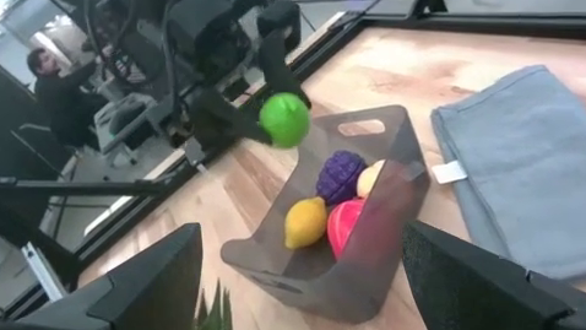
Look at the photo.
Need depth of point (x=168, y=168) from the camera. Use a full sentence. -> The range from the camera to point (x=168, y=168) is 0.784 meters.
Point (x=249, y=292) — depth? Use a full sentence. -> The camera is separated from point (x=249, y=292) by 0.437 meters.
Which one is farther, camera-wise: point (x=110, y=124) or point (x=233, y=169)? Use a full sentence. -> For point (x=110, y=124) versus point (x=233, y=169), the deeper object is point (x=110, y=124).
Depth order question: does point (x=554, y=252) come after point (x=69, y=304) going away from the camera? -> yes
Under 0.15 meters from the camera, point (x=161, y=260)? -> yes
